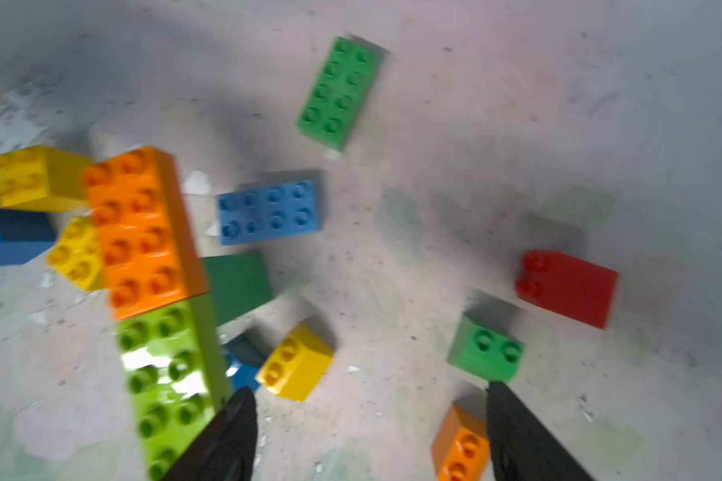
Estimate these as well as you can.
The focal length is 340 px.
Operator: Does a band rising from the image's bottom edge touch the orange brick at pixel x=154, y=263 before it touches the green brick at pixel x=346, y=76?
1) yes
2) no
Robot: 1)
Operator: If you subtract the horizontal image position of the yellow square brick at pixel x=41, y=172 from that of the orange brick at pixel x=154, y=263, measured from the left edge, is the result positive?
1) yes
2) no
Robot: 1)
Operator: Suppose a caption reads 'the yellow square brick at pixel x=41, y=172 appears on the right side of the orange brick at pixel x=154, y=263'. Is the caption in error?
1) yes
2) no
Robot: 1)
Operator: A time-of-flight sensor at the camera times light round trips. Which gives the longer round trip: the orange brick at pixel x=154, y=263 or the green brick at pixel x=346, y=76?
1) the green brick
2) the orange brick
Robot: 1)
